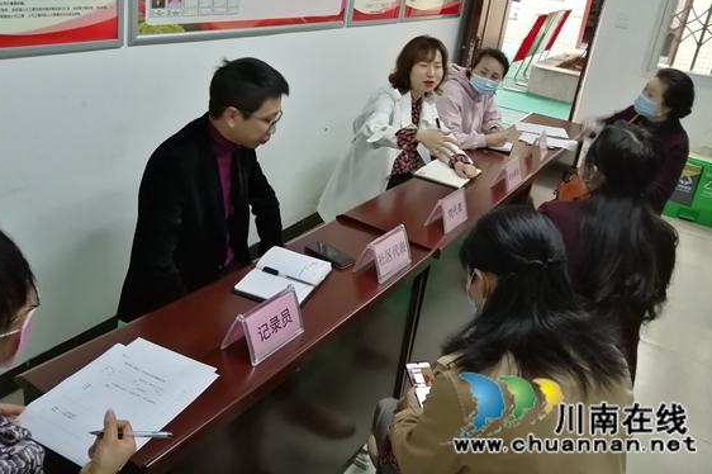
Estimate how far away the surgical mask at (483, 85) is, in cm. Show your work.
Edges: (469, 80), (496, 90)
Actual size ~ 15.4 cm
Size in the image = sqrt((496 - 469)**2 + (90 - 80)**2) = 29 px
Focal length ~ 630 px
Depth = focal length * actual size / size in the image = 630 * 15.4 / 29 = 334.6 cm
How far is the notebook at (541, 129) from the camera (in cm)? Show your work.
Edges: (514, 125), (568, 134)
Actual size ~ 33.4 cm
Size in the image = sqrt((568 - 514)**2 + (134 - 125)**2) = 55 px
Depth = focal length * actual size / size in the image = 630 * 33.4 / 55 = 382.6 cm
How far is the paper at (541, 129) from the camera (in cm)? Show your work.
Edges: (514, 125), (568, 134)
Actual size ~ 33.4 cm
Size in the image = sqrt((568 - 514)**2 + (134 - 125)**2) = 55 px
Depth = focal length * actual size / size in the image = 630 * 33.4 / 55 = 382.6 cm
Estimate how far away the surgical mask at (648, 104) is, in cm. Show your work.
Edges: (635, 98), (659, 114)
Actual size ~ 14.0 cm
Size in the image = sqrt((659 - 635)**2 + (114 - 98)**2) = 29 px
Depth = focal length * actual size / size in the image = 630 * 14.0 / 29 = 304.1 cm
